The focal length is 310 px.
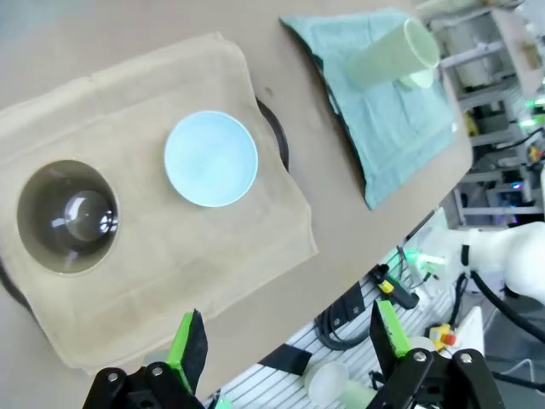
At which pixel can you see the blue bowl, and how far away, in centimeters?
(210,159), 35.5 centimeters

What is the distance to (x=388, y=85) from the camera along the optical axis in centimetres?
57.2

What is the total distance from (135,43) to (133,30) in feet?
0.075

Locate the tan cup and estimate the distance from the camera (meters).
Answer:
(66, 216), 0.300 meters

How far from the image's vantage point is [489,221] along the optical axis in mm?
2366

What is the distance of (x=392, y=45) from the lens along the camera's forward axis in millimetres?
395

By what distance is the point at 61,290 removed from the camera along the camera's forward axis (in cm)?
31.1

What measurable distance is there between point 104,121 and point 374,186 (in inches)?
17.93

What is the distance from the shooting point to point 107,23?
338 millimetres

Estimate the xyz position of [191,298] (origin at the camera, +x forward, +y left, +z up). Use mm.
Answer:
(377, 103, -115)

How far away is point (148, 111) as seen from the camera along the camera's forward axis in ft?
1.192

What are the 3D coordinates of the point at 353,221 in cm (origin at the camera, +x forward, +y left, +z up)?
(52.8, -14.5, -2.1)

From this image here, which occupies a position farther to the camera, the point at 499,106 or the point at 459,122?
the point at 499,106

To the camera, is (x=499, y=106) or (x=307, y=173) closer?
(x=307, y=173)

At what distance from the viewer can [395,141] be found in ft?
1.848

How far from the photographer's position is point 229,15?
42.5cm

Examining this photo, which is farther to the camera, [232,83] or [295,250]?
[295,250]

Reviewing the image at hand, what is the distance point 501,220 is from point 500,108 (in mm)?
1055

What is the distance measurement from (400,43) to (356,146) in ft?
0.616
